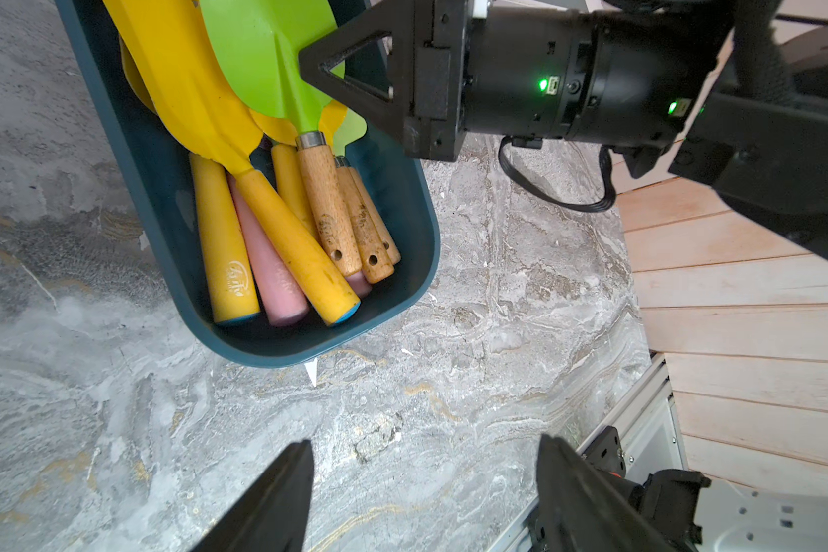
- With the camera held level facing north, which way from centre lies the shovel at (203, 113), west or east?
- West.
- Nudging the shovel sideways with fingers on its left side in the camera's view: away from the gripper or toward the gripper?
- Toward the gripper.
